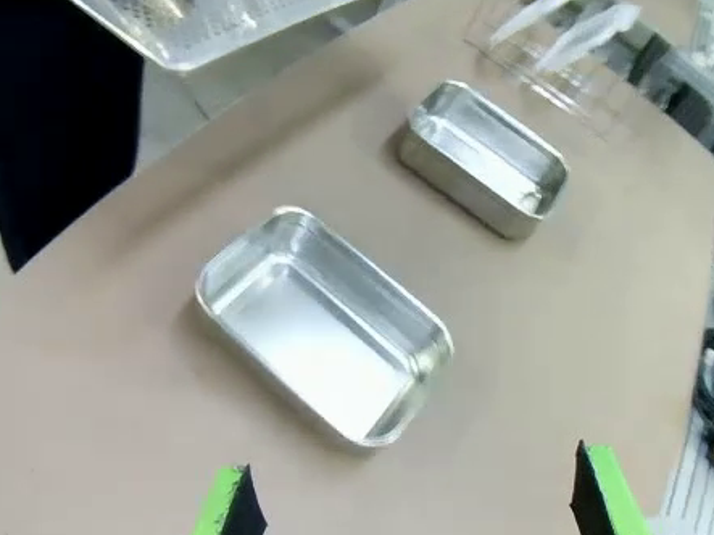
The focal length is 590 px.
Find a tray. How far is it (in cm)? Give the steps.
Location: (324, 321)
Edges: (227, 246), (422, 403)
Apparent size = sqrt((422 - 227)**2 + (403 - 246)**2) = 250 px
Real size ~ 19.8 cm
Depth = focal length * real size / apparent size = 590 * 19.8 / 250 = 46.7 cm
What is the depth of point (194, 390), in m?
0.42
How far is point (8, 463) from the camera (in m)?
0.33
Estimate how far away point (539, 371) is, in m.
0.55
